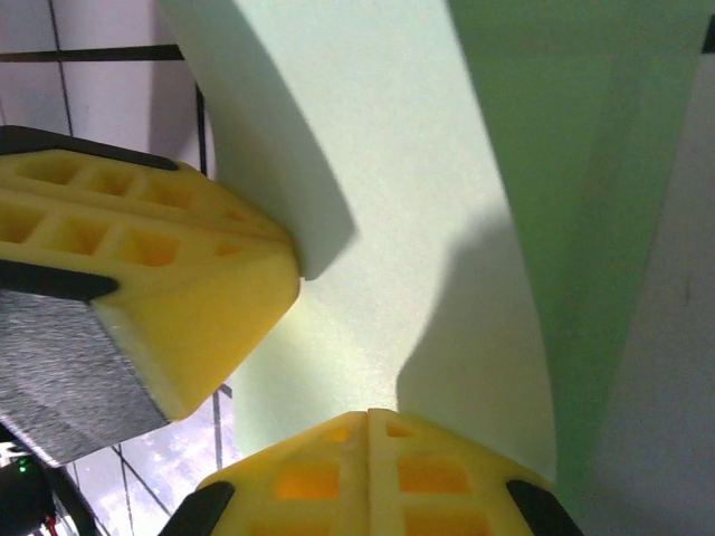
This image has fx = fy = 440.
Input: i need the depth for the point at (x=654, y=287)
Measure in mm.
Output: It's about 59mm away.
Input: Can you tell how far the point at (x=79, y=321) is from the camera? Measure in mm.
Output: I'd estimate 69mm.
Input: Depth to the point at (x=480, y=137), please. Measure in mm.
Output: Somewhere near 69mm.
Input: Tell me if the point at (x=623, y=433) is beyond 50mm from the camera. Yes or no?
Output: Yes.
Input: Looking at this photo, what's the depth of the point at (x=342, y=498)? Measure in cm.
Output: It's about 6cm away.
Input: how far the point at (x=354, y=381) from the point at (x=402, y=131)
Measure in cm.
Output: 6cm
